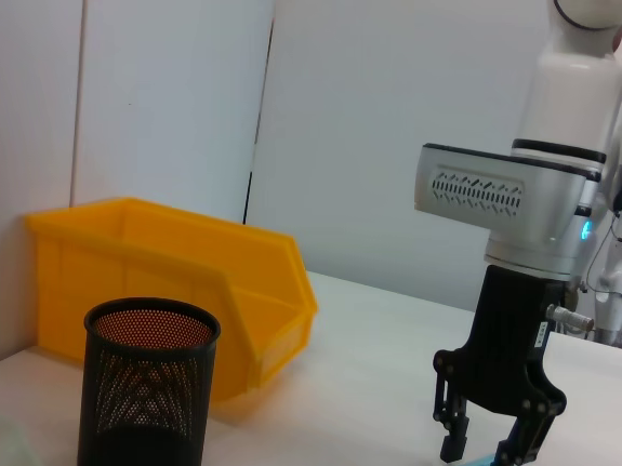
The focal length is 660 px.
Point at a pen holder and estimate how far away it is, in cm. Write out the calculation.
Pixel: (154, 359)
Endpoints: (83, 398), (208, 404)
Apparent size = sqrt((208 - 83)**2 + (404 - 398)**2) = 125 px
True size ~ 7.5 cm
Distance = focal length * true size / apparent size = 660 * 7.5 / 125 = 39.6 cm
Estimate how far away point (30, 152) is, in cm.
52.7
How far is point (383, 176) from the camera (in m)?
0.903
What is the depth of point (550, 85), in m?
0.398
